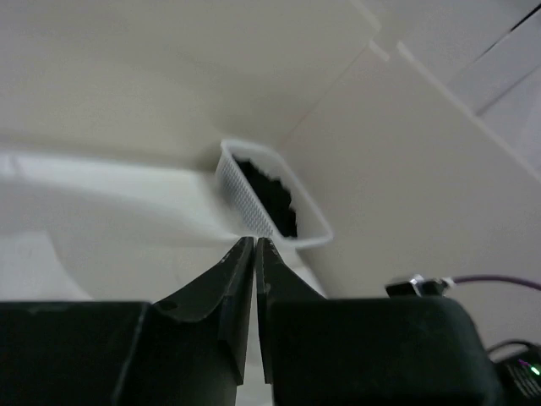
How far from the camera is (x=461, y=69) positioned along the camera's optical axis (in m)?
1.247

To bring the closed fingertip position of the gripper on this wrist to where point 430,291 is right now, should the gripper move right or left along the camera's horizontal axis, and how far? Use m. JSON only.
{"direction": "right", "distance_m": 0.191}

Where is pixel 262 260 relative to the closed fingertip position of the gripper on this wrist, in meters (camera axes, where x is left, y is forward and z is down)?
(-0.004, -0.040, 0.001)

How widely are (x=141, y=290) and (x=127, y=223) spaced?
14.3cm

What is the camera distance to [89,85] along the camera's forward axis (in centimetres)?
56.4

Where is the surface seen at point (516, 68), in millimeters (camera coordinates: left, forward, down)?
(-1157, 1494, -636)

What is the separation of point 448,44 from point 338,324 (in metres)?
1.282

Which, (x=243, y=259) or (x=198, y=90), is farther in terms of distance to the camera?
(x=198, y=90)

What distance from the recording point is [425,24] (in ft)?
2.944

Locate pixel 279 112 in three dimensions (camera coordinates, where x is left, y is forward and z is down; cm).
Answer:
(-4.1, 90.3, -26.2)

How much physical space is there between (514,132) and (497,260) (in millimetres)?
1365

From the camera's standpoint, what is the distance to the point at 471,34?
1061mm

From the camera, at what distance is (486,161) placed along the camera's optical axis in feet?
2.296

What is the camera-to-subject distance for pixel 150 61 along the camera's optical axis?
586 mm

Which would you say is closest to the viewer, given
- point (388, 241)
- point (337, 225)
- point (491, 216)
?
point (491, 216)

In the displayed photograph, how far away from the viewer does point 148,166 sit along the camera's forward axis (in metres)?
0.779

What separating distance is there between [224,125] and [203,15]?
297 millimetres

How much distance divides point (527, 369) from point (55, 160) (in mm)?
762

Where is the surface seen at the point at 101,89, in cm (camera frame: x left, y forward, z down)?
(29.1, 58.2, -21.1)

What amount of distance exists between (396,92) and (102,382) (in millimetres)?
907

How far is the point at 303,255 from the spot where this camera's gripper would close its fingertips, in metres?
0.824

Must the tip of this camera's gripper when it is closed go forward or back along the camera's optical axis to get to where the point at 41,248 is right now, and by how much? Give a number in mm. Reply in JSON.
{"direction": "forward", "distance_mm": 355}

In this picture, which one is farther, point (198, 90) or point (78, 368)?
point (198, 90)

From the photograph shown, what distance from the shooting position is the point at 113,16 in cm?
49.4

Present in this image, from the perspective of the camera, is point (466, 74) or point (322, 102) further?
point (466, 74)

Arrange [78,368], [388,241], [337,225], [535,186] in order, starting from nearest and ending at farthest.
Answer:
[78,368], [535,186], [388,241], [337,225]

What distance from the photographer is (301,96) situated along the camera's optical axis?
0.888m
